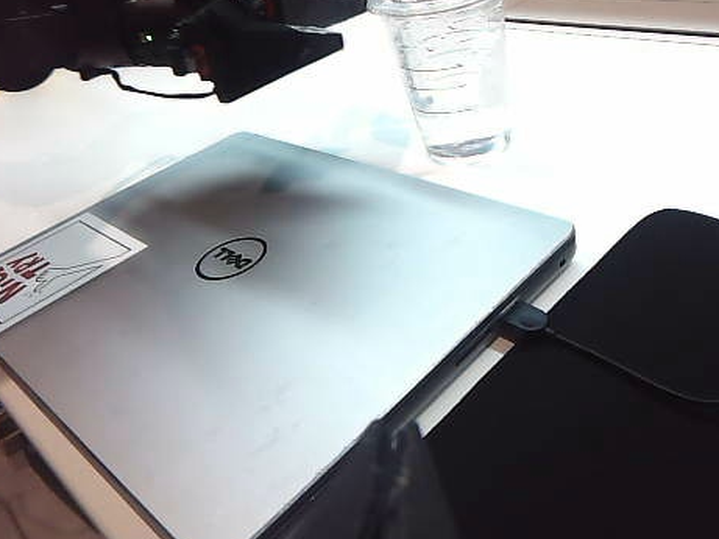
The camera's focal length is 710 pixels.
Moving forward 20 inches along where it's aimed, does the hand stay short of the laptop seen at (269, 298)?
Nope
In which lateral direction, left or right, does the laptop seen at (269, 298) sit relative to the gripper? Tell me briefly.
I'd say left.
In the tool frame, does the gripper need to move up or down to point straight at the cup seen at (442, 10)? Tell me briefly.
You'd move down.
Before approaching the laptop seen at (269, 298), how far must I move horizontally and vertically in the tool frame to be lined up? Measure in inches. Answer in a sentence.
It's 3.7 inches left and 6.3 inches down in the gripper's frame.
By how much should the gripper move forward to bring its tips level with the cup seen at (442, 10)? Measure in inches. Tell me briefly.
Roughly 14.1 inches.
